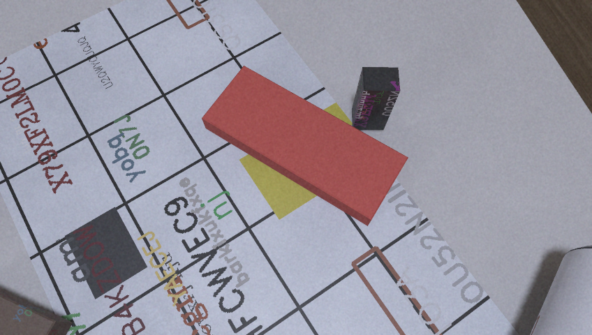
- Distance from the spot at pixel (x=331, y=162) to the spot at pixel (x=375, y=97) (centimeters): 4.6
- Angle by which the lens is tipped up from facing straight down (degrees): 21
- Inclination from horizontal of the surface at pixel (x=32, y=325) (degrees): 0
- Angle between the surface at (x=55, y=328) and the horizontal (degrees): 89
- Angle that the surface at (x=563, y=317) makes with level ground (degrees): 69
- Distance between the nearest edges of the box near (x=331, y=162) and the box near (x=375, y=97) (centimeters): 0.5
